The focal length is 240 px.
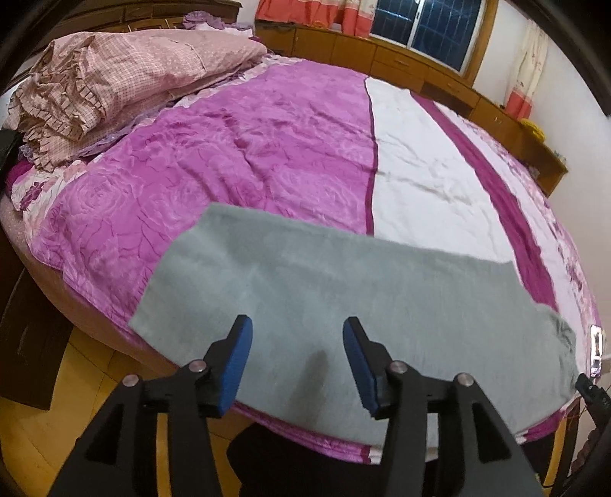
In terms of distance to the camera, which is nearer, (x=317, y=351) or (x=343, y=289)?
(x=317, y=351)

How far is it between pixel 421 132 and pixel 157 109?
0.648 metres

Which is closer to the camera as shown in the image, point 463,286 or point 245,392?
point 245,392

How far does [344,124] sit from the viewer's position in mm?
418

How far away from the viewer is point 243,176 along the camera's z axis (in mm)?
241

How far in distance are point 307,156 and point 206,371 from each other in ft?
0.980

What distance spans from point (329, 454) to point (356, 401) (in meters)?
0.044

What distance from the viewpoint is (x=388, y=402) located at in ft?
0.203

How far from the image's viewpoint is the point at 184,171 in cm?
24.7

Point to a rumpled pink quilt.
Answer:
(115, 72)

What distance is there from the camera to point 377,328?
0.527ft

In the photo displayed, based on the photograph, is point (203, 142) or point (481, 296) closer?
point (481, 296)

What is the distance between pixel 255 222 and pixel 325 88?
65.5 cm

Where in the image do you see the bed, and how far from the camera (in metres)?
(267,145), 0.293 metres

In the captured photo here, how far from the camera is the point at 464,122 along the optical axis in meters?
0.937

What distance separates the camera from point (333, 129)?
395mm

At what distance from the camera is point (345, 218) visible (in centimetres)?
23.2

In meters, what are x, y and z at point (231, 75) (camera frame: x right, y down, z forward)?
(-0.211, -0.609, 0.570)

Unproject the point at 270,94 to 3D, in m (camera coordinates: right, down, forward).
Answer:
(-0.061, -0.412, 0.472)
